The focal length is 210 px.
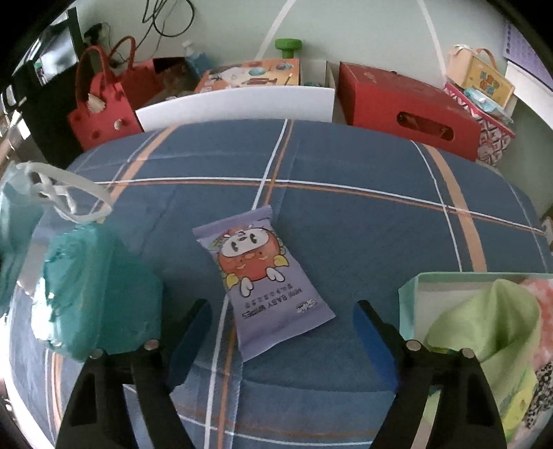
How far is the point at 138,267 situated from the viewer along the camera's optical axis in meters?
0.118

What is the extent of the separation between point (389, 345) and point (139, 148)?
0.397 m

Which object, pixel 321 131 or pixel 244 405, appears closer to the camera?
pixel 244 405

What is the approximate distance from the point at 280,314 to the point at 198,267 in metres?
0.075

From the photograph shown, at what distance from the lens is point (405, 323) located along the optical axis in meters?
0.113

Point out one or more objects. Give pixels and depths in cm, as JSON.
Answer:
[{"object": "purple baby wipes pack", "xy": [266, 280], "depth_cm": 14.4}, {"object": "pale green box", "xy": [409, 294], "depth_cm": 11.7}]

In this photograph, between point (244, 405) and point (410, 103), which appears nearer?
point (244, 405)

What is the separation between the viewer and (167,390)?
5.0cm

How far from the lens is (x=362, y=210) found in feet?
0.594

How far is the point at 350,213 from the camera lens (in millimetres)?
180

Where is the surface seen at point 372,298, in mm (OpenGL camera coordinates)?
(67, -40, -140)

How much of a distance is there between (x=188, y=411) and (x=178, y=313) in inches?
2.95

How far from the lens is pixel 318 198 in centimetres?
19.0

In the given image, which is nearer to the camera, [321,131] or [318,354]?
[318,354]

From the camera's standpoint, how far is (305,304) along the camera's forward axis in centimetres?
13.8

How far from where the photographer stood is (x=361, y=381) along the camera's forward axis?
0.111 meters

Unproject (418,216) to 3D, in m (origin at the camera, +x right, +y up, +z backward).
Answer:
(0.137, 0.027, -0.176)

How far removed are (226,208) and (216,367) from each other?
0.438 ft
